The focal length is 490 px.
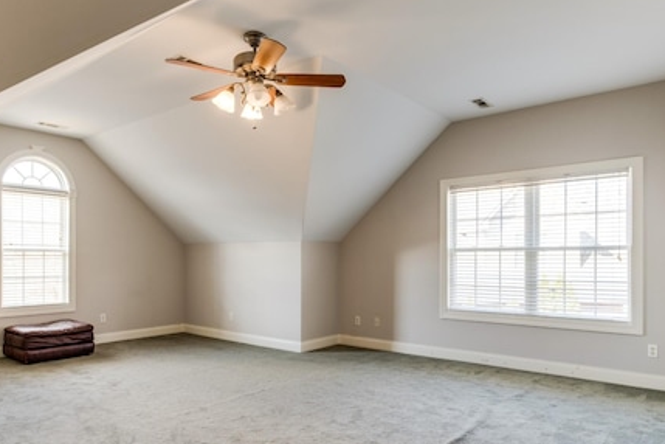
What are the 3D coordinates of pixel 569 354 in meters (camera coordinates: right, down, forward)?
(2.38, 1.35, 5.04)

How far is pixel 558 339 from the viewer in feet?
16.8

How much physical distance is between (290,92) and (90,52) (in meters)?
2.18

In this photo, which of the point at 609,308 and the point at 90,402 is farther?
the point at 609,308

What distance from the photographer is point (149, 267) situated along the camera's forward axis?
23.7ft

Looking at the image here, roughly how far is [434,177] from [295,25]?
297cm

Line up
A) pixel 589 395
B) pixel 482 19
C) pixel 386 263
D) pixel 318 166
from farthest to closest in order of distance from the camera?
pixel 386 263, pixel 318 166, pixel 589 395, pixel 482 19

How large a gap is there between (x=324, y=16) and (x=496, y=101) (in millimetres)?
2470

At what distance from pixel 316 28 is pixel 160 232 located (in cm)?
480

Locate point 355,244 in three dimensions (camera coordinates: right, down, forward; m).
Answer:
(0.30, 0.31, 6.65)

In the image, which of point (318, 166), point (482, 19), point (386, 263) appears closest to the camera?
point (482, 19)

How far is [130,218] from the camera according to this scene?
7.04m

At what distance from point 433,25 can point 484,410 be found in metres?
2.91

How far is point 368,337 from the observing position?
21.2 ft

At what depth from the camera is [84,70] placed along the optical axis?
421cm

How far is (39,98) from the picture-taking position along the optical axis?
4835mm

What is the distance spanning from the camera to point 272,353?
604 cm

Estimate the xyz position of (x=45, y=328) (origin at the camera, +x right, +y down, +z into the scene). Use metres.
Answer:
(-3.37, 1.25, 5.50)

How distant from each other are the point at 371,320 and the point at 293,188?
7.03 ft

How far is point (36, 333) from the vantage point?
5.27 meters

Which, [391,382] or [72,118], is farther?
[72,118]

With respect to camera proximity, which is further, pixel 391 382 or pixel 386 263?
pixel 386 263

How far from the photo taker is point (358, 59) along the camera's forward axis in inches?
166
